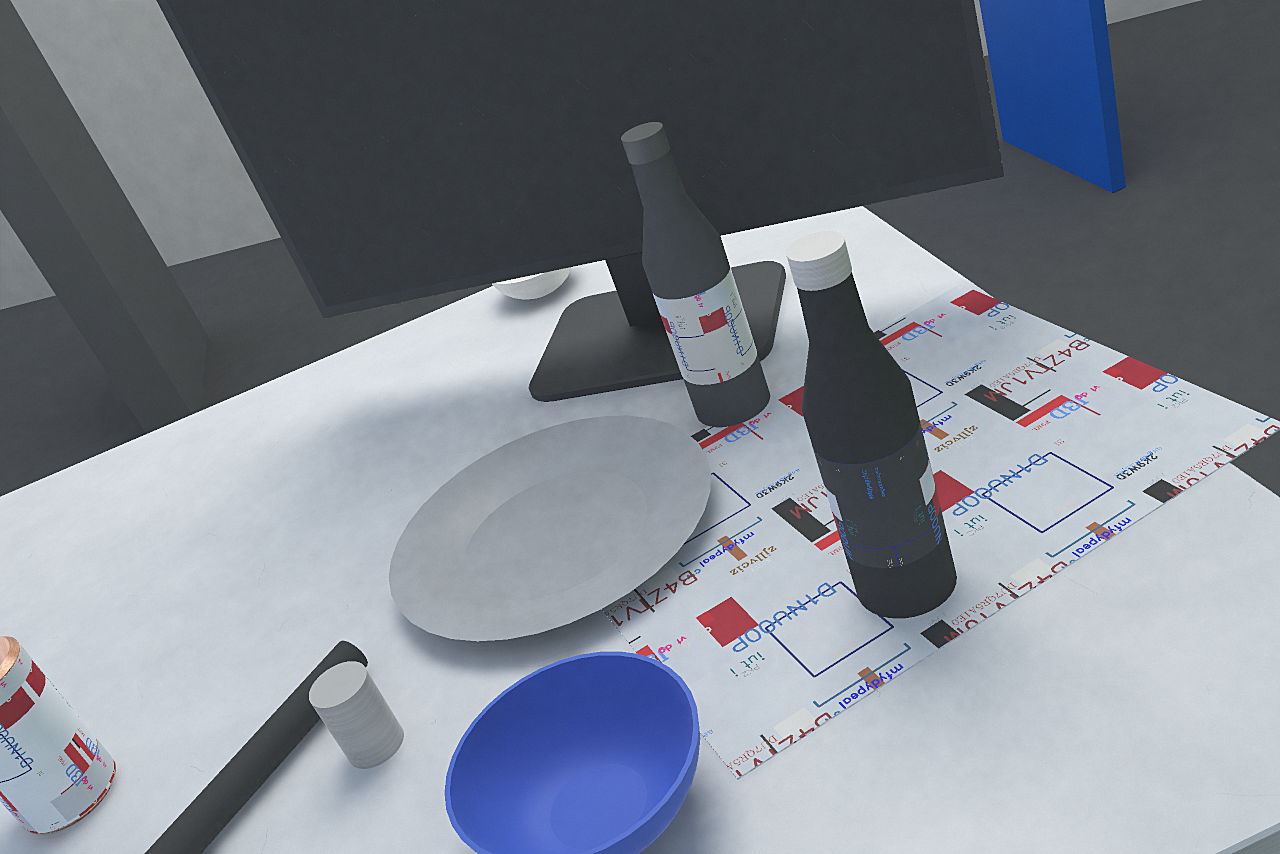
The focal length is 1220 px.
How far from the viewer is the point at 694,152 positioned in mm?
978

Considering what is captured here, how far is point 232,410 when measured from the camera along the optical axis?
125.0 centimetres

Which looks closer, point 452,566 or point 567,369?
point 452,566

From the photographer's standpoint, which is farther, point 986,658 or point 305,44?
point 305,44

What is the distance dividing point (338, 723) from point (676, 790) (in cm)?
23.8

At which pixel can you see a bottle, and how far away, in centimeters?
[694, 289], 86.9 centimeters

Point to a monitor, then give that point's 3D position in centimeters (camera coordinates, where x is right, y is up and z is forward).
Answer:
(535, 123), at (-8.5, 24.6, 98.9)

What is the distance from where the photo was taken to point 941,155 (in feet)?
3.09

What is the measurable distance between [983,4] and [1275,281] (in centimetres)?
98.0

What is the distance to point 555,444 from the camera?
3.165 feet

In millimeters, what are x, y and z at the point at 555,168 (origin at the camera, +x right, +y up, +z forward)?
(-70, 214, 1010)

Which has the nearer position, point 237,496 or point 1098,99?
point 237,496

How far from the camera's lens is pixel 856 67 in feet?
3.00

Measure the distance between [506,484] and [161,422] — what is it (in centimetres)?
232.5

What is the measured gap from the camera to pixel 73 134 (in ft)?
10.06

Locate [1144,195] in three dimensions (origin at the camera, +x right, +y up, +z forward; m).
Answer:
(1.032, 0.474, 2.500)

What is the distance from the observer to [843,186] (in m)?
0.97

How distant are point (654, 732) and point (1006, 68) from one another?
7.972ft

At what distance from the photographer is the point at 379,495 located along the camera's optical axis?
40.02 inches
